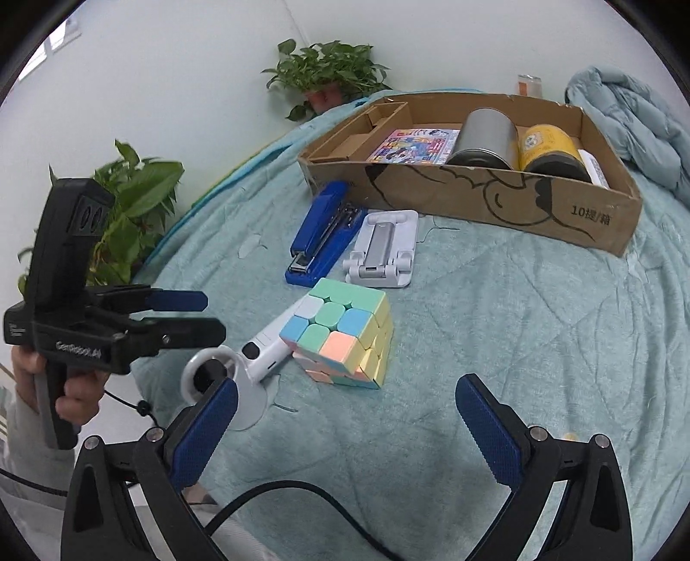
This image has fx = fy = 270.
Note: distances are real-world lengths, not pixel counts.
The estimated distance from pixel <304, 452> to pixel <221, 117> is 107.6 cm.
The estimated distance from pixel <356, 426> to pixel <422, 448> is 4.8 cm.
The estimated distance from pixel <216, 90> to pixel <515, 150> is 101.5 cm.
The distance from the camera to pixel <221, 117> is 74.6 cm.
